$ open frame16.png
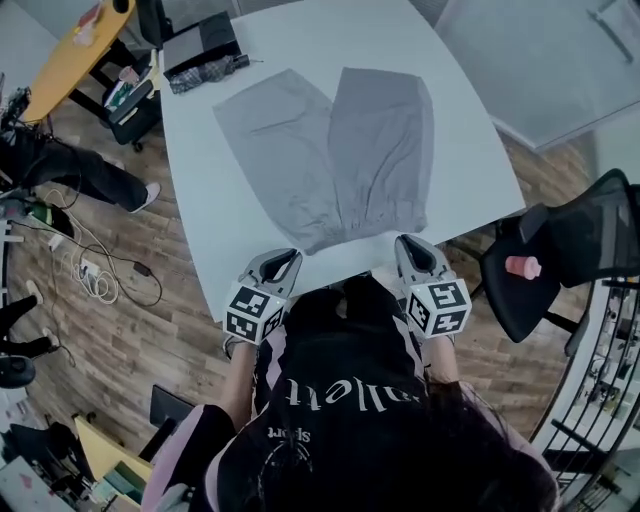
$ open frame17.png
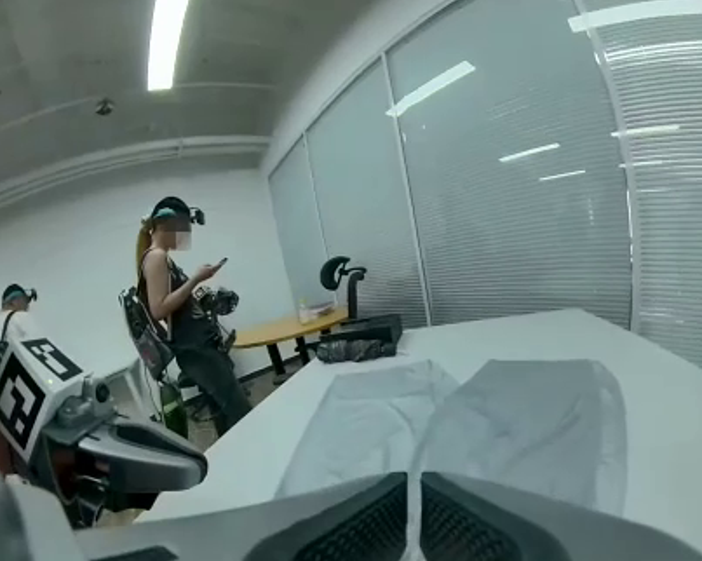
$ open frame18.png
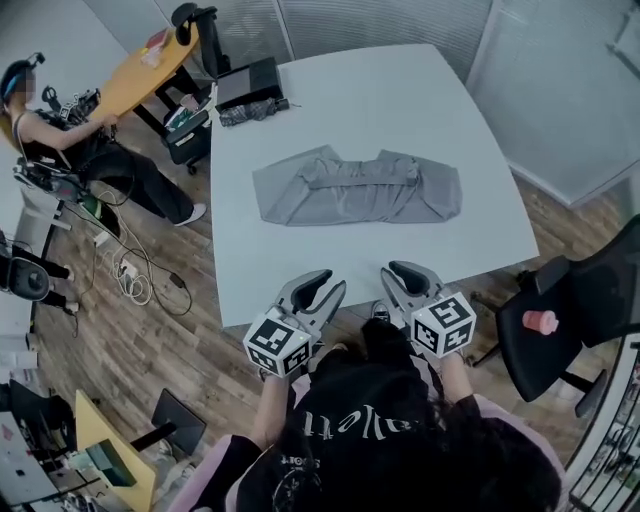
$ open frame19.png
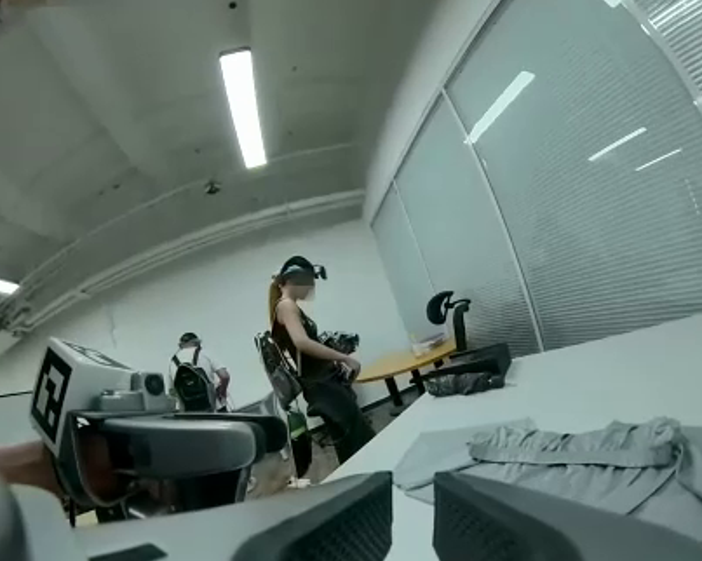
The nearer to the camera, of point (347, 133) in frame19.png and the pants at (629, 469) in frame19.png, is the pants at (629, 469) in frame19.png.
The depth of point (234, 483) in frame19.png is 15.3 cm.
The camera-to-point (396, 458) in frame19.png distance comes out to 46.8 cm.
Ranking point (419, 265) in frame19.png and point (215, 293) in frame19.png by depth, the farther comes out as point (215, 293) in frame19.png.
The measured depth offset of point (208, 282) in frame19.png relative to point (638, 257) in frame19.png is 260.4 cm.
